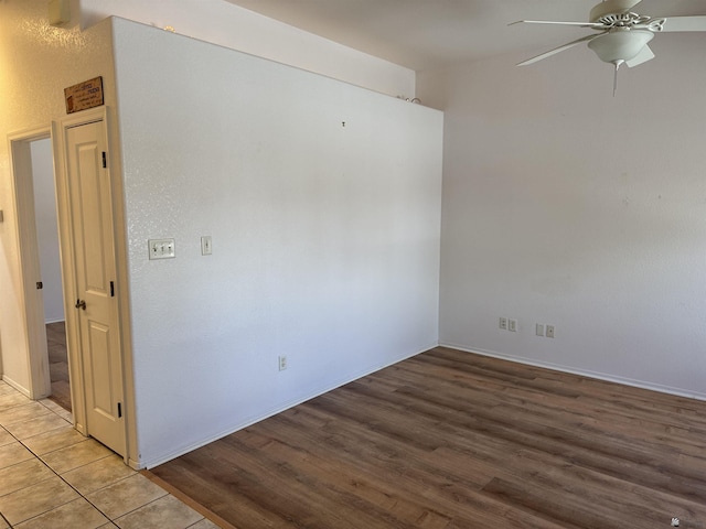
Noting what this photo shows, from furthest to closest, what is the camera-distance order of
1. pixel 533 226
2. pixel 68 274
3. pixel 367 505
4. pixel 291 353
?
pixel 533 226
pixel 291 353
pixel 68 274
pixel 367 505

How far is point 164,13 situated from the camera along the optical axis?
3.02 m

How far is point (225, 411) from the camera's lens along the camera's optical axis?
314cm

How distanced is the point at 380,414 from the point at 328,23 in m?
3.11

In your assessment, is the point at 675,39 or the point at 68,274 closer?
the point at 68,274

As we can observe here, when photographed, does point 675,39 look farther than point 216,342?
Yes

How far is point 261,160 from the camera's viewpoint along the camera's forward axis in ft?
10.6

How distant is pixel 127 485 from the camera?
8.34ft

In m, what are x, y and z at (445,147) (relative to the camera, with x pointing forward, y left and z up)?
(5.01, -1.00, 1.27)

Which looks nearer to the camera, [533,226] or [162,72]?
[162,72]

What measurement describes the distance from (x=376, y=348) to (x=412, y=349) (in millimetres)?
622

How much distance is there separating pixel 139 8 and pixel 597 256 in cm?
404

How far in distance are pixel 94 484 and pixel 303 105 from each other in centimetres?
280

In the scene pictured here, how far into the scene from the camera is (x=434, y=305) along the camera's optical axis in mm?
5168

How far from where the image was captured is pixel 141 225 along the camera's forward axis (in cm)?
261

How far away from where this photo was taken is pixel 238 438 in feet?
10.2

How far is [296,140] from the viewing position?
11.3 feet

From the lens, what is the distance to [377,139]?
419 centimetres

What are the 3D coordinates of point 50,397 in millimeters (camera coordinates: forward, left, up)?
(3746, 2448, -1075)

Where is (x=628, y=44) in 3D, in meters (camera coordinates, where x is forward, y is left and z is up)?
(2.30, -1.36, 1.09)

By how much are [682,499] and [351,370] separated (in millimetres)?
2473

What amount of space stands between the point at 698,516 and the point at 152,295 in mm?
3107

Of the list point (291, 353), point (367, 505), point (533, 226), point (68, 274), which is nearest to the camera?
point (367, 505)
